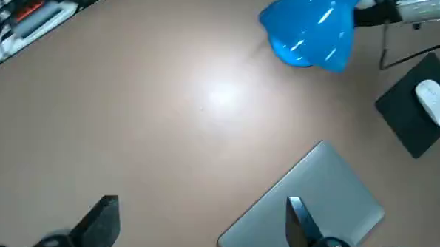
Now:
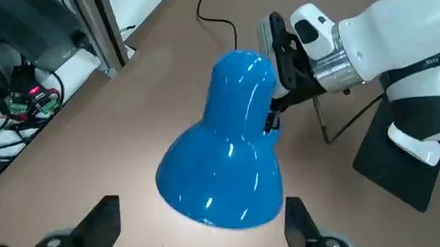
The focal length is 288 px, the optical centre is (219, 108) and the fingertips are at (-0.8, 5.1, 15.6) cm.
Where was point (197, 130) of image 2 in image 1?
out of view
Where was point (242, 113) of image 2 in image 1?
out of view
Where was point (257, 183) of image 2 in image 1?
[340, 39]
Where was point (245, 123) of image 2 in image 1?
out of view
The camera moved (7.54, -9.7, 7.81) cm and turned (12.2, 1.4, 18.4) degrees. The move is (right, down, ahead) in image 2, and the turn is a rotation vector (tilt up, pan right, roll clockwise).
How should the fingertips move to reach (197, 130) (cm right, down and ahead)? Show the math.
Match in image 1: out of view, so can't triangulate
Depth: about 23.7 cm
Right of the camera = (x - centre x) * depth / focal length = (197 - 219) * 23.7 / 288 = -1.8 cm
Down from the camera = (y - centre y) * depth / focal length = (130 - 108) * 23.7 / 288 = 1.8 cm
Offset = (right, down, depth) - fingertips = (-1.8, 1.8, 23.7) - (-0.8, 5.1, 15.6) = (-1.0, -3.3, 8.1) cm
Between the fingers? no
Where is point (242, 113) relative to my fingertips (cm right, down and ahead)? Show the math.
Match in image 1: out of view, so can't triangulate
Depth: about 22.0 cm
Right of the camera = (x - centre x) * depth / focal length = (242 - 219) * 22.0 / 288 = 1.8 cm
Down from the camera = (y - centre y) * depth / focal length = (113 - 108) * 22.0 / 288 = 0.4 cm
Offset = (right, down, depth) - fingertips = (1.8, 0.4, 22.0) - (-0.8, 5.1, 15.6) = (2.6, -4.7, 6.4) cm
Between the fingers? no
